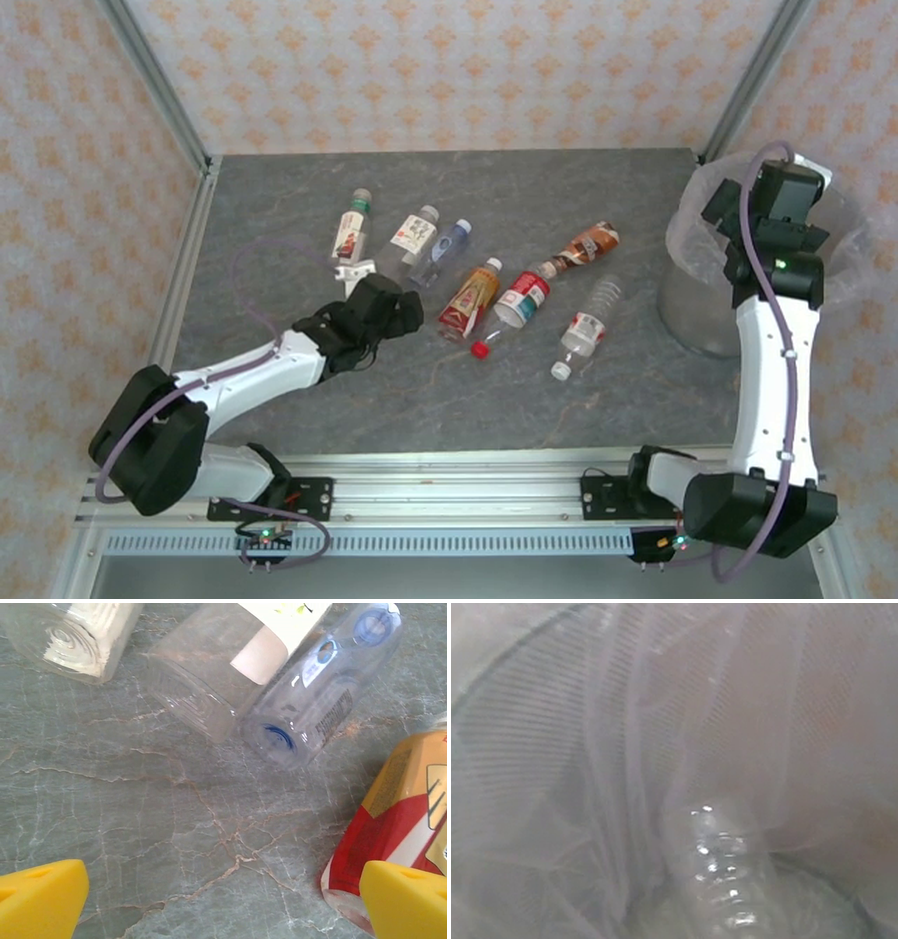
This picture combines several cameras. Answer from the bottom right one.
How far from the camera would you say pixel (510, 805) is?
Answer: 23.2 centimeters.
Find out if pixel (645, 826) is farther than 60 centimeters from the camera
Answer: No.
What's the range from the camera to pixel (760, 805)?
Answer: 34.9 centimeters.
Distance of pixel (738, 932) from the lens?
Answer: 34.4 centimeters.
